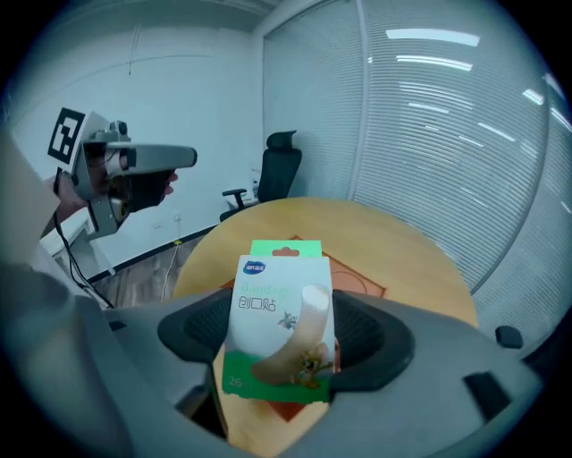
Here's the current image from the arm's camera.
1. Point to the container, then give the depth in millimetres. If something is missing from the image, reply "unknown".
[361, 283], 236 millimetres
2. Say the depth of point [314, 205].
It's 725 millimetres away.
3. I'm trying to figure out if point [169, 216] or point [272, 205] is closer to the camera. Which?
That's point [272, 205].
